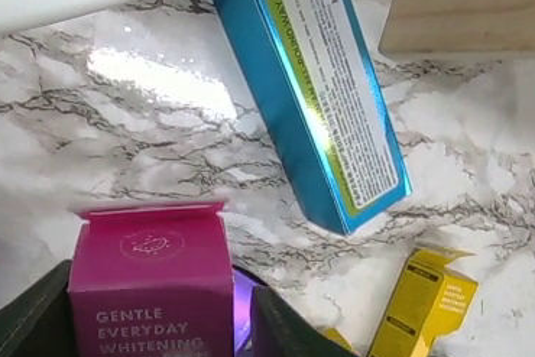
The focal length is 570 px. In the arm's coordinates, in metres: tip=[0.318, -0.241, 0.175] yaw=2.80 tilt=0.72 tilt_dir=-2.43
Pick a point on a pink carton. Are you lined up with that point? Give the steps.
Pink carton: pixel (152, 302)
Going straight down, the gripper lands at: (169, 302)
Error right in the picture ~ -0.012 m
Error up in the picture ~ 0.011 m
Picture right, in the arm's axes = (cos(yaw), sin(yaw)) = (cos(2.80), sin(2.80)) = (-0.942, 0.335)
Picture up, in the arm's axes = (-sin(yaw), cos(yaw)) = (-0.335, -0.942)
Move = error right * picture right + error up * picture up = -0.012 * (-0.942, 0.335) + 0.011 * (-0.335, -0.942) = (0.008, -0.014) m
Target = tip + move = (0.318, -0.241) + (0.008, -0.014) = (0.326, -0.255) m
Length of the move = sqrt(0.008**2 + (-0.014)**2) = 0.016 m
Lined up (within 0.02 m)? 0.016 < 0.02, so yes
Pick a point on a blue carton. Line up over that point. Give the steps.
Blue carton: pixel (284, 6)
Going straight down, the gripper lands at: (169, 302)
Error right in the picture ~ 0.101 m
Error up in the picture ~ 0.089 m
Picture right, in the arm's axes = (cos(yaw), sin(yaw)) = (cos(2.80), sin(2.80)) = (-0.942, 0.335)
Picture up, in the arm's axes = (-sin(yaw), cos(yaw)) = (-0.335, -0.942)
Move = error right * picture right + error up * picture up = 0.101 * (-0.942, 0.335) + 0.089 * (-0.335, -0.942) = (-0.125, -0.050) m
Target = tip + move = (0.318, -0.241) + (-0.125, -0.050) = (0.193, -0.291) m
Length of the move = sqrt((-0.125)**2 + (-0.050)**2) = 0.135 m
Lined up before moving (within 0.02 m)? 0.135 >= 0.02, so no
